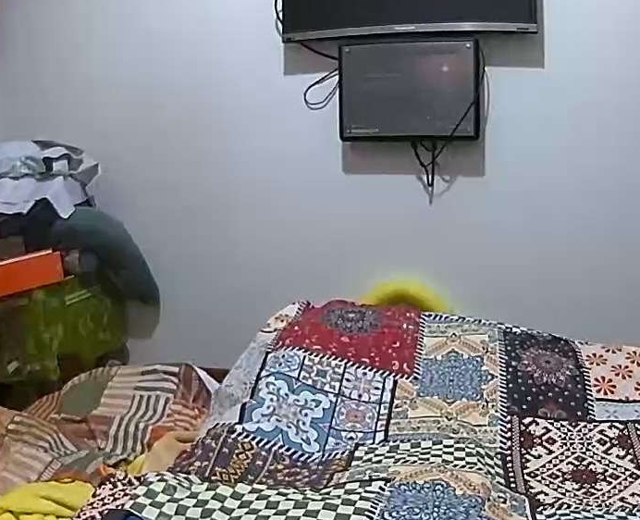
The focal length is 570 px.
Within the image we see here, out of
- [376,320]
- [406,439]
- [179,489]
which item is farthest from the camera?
[376,320]

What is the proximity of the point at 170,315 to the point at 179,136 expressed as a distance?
623 mm

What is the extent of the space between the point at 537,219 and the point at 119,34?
1.536 meters

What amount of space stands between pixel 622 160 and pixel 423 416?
3.549 ft

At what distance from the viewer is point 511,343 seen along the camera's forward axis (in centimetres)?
93.4

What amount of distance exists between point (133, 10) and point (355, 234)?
113.4 centimetres

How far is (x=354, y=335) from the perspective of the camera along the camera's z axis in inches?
38.13

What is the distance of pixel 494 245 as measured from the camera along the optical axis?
160.8cm

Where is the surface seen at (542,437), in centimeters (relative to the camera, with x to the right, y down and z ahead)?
(31.9, 24.9, 74.8)

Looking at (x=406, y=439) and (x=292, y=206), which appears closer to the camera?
(x=406, y=439)

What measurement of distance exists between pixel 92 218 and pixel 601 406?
155.9 cm

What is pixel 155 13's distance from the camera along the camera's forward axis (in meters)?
1.801

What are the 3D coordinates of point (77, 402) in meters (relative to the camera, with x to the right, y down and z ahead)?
(-0.583, 0.314, 1.240)

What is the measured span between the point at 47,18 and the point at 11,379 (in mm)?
1362

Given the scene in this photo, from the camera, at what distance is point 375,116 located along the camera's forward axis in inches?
62.08

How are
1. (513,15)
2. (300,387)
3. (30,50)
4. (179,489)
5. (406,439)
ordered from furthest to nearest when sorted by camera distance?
(30,50), (513,15), (300,387), (406,439), (179,489)

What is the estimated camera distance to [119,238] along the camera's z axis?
1.806m

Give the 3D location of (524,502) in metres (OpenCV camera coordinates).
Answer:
(0.239, 0.281, 0.596)

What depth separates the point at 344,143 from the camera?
1689 mm

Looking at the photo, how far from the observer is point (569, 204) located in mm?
1513

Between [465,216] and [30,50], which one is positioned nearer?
[465,216]

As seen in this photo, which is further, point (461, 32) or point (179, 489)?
point (461, 32)

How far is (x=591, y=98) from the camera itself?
4.714ft
